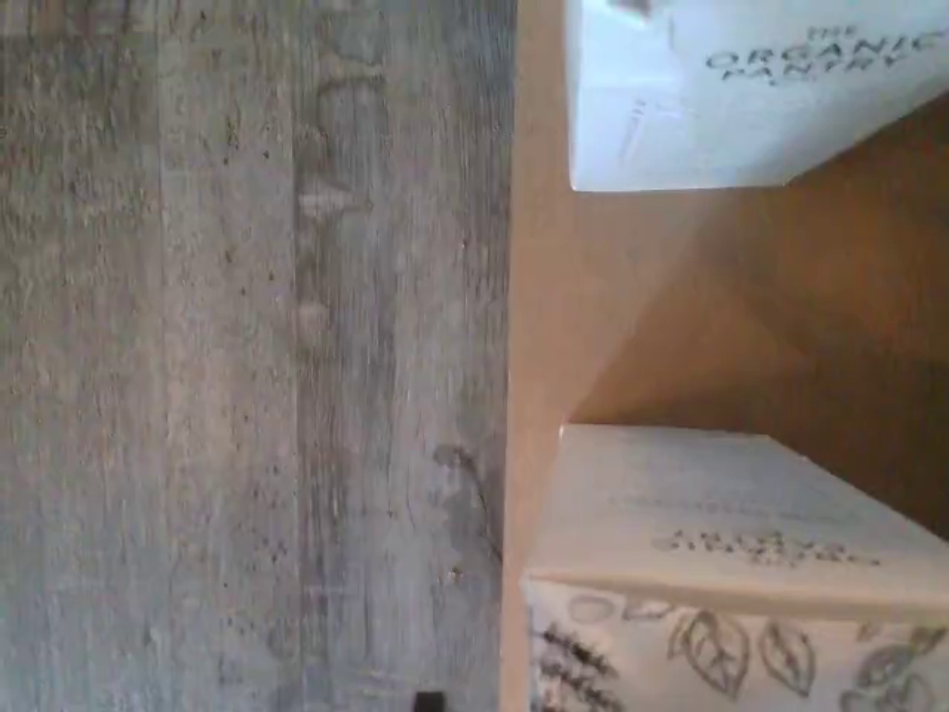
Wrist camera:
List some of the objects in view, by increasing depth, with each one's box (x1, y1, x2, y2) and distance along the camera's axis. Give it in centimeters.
- white cardboard box: [523, 426, 949, 712], 11.1 cm
- white cardboard box: [565, 0, 949, 191], 14.3 cm

